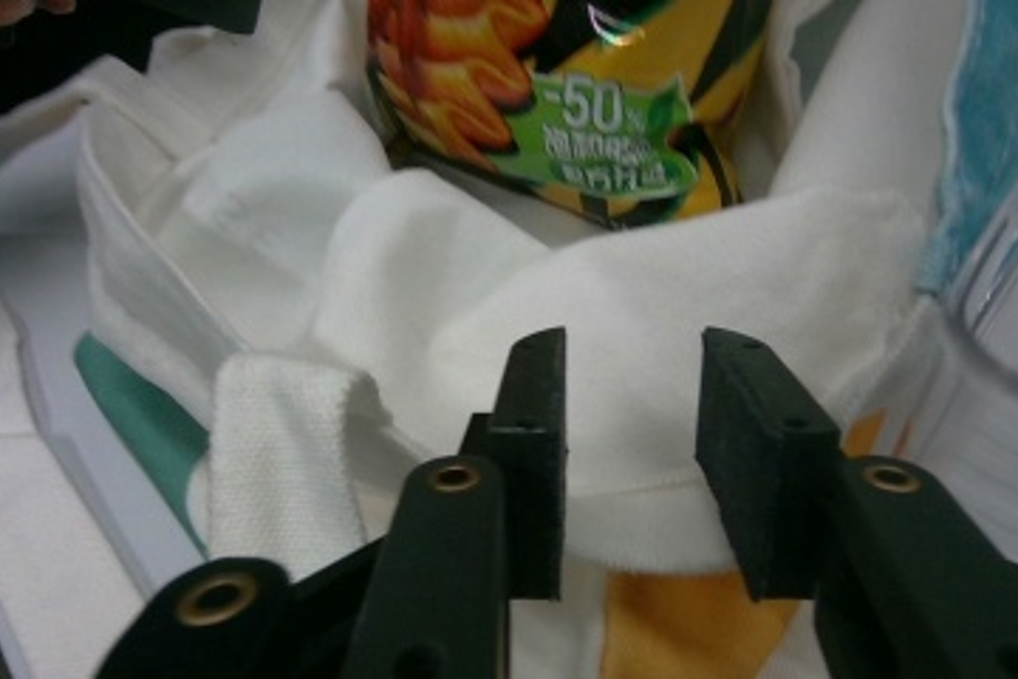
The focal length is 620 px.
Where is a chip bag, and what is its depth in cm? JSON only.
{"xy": [566, 94], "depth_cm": 15.9}
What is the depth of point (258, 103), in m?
0.239
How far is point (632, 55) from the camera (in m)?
0.151
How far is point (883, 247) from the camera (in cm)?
13.3
